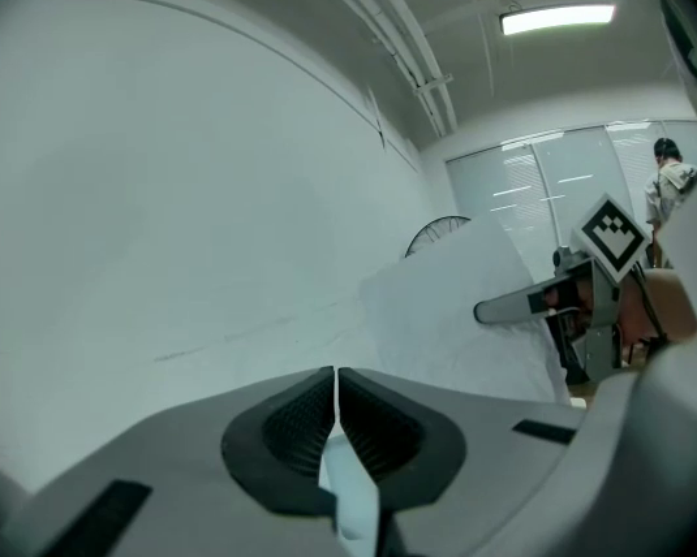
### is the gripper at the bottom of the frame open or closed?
Closed, or nearly so

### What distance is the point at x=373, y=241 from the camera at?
36.6 inches.

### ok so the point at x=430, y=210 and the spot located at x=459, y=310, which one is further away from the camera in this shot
The point at x=430, y=210.

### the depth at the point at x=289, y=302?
20.4 inches.

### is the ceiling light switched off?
No, it's on

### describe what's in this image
Wrist view of a gripper with black ridged fingers in a white room, with a second gripper device carrying a black-and-white marker, a white cloth-like surface, and a person in the background by glass panels.

